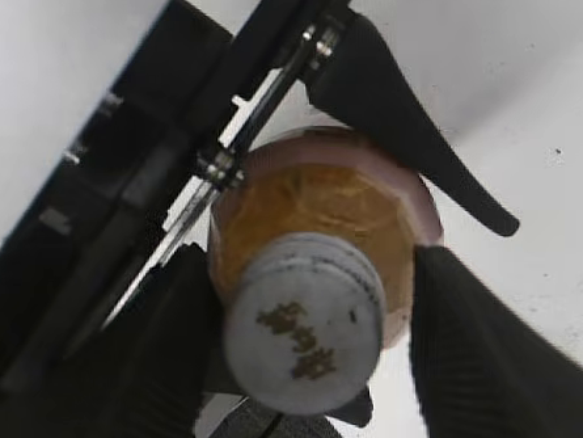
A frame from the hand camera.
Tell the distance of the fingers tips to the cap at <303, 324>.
0.3 in
